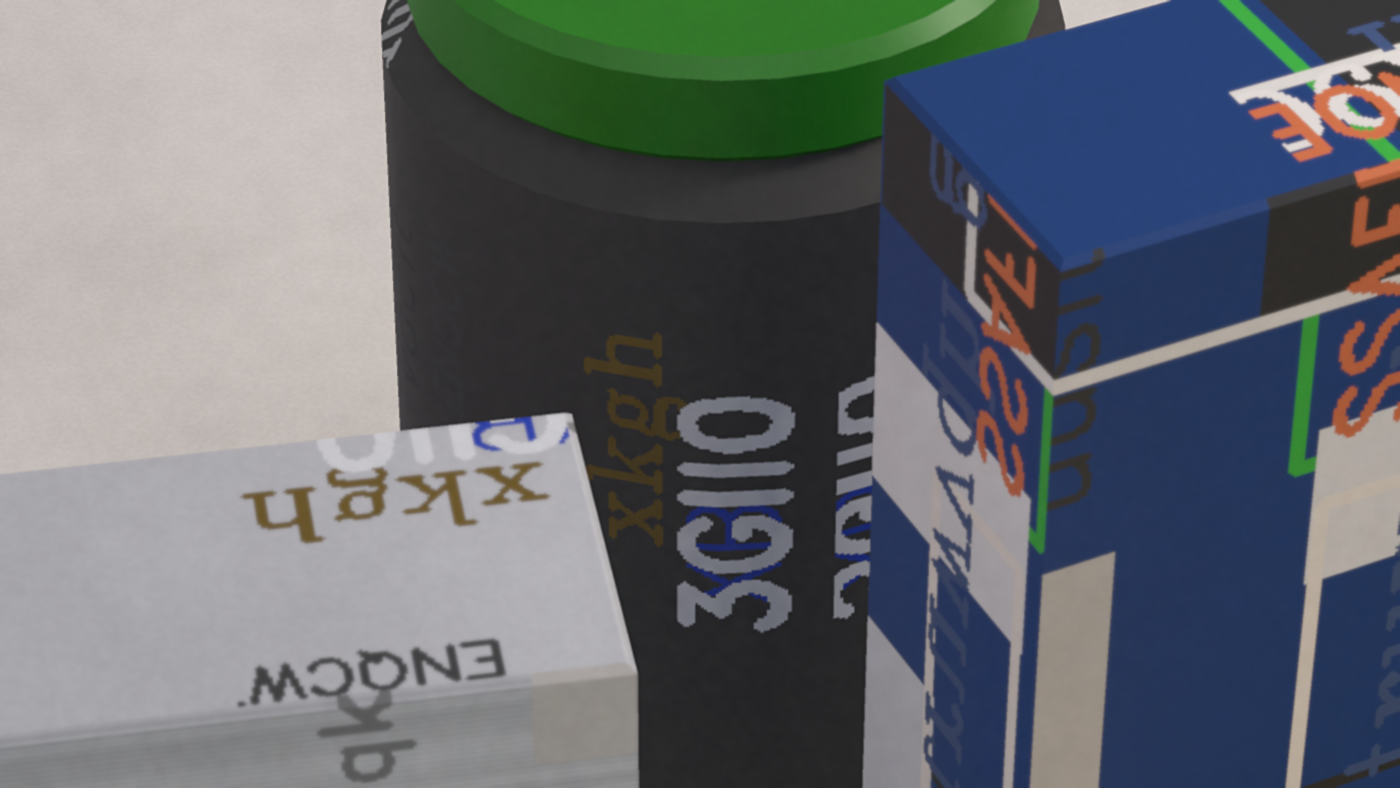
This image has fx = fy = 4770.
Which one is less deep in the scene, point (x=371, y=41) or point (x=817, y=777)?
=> point (x=817, y=777)
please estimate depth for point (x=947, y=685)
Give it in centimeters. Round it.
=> approx. 51 centimeters
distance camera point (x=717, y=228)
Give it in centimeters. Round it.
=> approx. 57 centimeters
